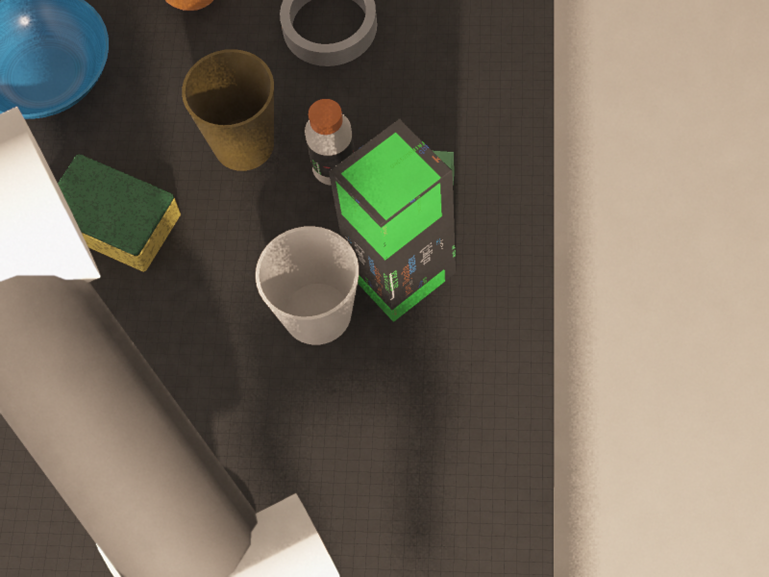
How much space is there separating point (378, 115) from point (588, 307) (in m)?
0.840

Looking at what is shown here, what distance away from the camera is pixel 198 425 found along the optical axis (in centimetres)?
128.6

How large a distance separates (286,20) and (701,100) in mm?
1057

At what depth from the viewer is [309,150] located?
1.345 metres

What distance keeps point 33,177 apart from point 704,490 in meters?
1.561

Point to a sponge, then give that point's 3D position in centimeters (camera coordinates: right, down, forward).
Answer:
[118, 212], at (-24.5, -7.0, 133.7)

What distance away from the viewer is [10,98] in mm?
1436

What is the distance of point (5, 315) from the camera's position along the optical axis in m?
0.643

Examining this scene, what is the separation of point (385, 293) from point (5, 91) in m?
0.459

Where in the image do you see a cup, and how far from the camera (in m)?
(310, 283), 1.332 m

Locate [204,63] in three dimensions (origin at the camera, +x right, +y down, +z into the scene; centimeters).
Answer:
(-16.6, -20.6, 133.3)

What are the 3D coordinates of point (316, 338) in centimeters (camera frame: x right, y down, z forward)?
(-6.0, 4.4, 128.8)

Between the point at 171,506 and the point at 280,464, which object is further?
the point at 280,464

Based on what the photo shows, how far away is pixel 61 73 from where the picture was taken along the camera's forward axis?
1448 millimetres

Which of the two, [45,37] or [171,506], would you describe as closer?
[171,506]

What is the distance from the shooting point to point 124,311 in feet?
4.389

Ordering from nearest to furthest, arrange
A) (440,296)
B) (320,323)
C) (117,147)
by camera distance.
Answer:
(320,323), (440,296), (117,147)

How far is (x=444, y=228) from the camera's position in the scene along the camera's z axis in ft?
4.061

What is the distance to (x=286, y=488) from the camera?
1.257 m
